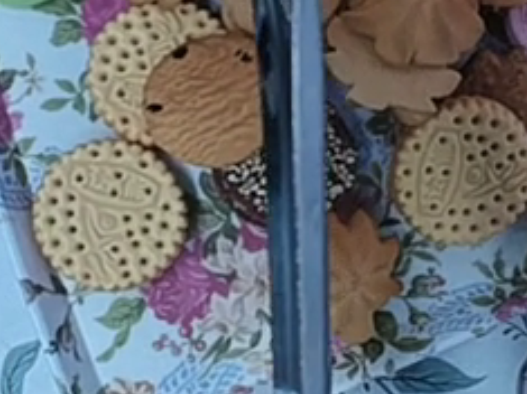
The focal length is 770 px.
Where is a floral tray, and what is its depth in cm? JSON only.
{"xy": [167, 361], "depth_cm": 23.2}
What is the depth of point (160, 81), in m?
0.227
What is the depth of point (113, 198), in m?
0.227
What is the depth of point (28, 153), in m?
0.236
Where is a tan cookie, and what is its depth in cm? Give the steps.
Pixel: (108, 216)
Endpoints: (32, 216), (187, 216)
Span in the image = 187 − 32 = 155 px
Physical span ≈ 4.8 cm
Depth = focal length × physical span ÷ span in the image = 770 × 4.8 ÷ 155 = 23.8 cm
